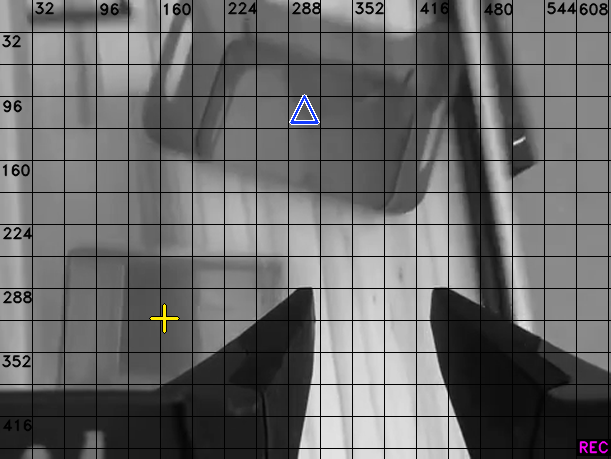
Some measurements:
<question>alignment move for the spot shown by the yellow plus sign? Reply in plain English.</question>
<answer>156 millimetres to the left and 134 millimetres down to line up with the spot shown by the yellow plus sign.</answer>
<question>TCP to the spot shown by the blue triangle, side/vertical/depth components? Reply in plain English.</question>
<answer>It's 41 millimetres to the left, 27 millimetres up and 292 millimetres forward.</answer>
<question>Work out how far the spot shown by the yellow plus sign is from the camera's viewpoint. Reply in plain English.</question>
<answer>348 millimetres from the camera.</answer>
